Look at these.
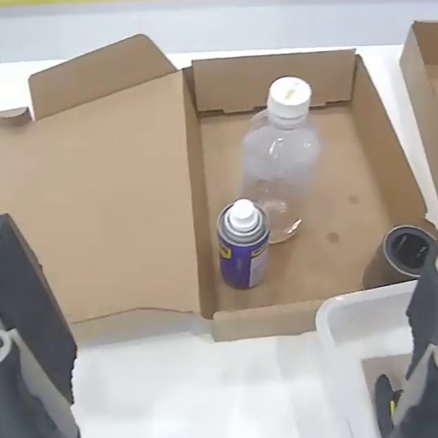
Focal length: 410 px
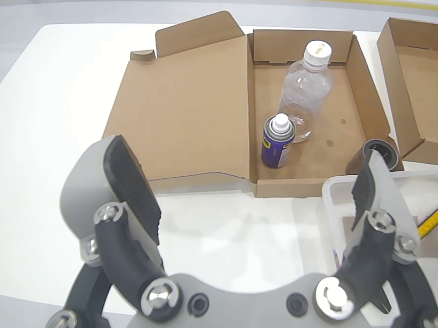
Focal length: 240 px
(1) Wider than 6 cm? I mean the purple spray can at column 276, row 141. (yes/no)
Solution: No.
